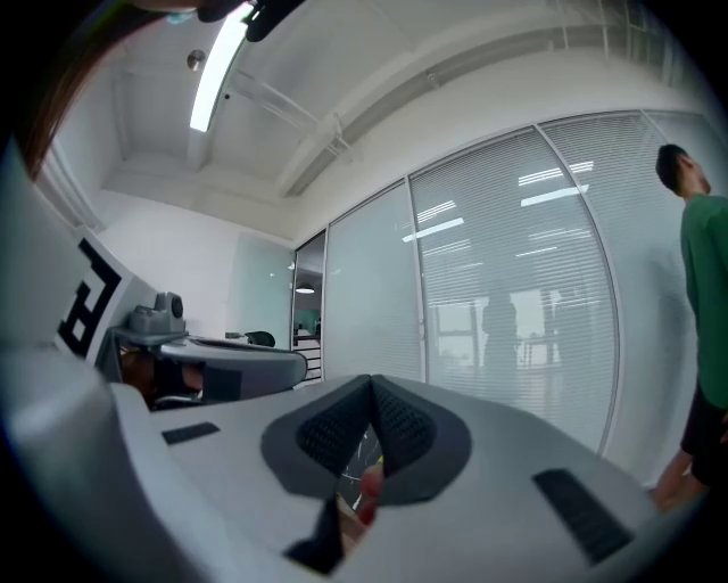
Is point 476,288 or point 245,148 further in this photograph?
point 245,148

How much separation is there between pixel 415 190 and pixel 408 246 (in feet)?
1.556

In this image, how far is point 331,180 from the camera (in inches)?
82.66

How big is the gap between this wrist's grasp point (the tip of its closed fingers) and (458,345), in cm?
95.1

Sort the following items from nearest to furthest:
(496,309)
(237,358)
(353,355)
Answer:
1. (237,358)
2. (496,309)
3. (353,355)

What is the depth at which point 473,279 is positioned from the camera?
862 millimetres

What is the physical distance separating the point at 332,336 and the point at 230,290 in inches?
56.17

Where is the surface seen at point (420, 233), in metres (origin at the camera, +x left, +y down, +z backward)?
(-0.366, -0.374, -1.137)

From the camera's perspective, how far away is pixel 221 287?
5.551ft

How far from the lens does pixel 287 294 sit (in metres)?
2.353

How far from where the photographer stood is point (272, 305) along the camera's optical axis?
2159 mm

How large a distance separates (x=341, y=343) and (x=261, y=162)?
2.839 m

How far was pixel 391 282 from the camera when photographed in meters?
1.233

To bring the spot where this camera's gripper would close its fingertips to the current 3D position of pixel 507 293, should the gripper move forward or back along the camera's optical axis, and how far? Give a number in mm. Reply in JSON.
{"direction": "forward", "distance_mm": 623}

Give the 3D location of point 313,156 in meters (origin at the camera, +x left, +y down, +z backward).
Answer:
(0.735, -1.769, -1.919)

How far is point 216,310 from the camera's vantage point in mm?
1620

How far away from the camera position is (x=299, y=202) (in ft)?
8.897

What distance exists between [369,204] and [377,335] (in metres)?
1.189

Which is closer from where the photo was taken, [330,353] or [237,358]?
[237,358]

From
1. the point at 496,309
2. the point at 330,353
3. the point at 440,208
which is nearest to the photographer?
the point at 496,309

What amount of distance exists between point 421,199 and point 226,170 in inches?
113.10

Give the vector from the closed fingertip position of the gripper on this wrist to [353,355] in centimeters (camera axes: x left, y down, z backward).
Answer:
(11.6, 52.2, -127.3)

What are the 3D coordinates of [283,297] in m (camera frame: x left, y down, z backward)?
(1.207, 0.147, -2.310)

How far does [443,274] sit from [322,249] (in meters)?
1.578

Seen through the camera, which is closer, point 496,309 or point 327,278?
point 496,309

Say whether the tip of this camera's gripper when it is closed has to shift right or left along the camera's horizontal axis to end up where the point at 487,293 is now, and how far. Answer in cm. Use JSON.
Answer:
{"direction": "right", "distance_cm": 64.3}

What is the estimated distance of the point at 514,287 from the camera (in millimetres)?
709
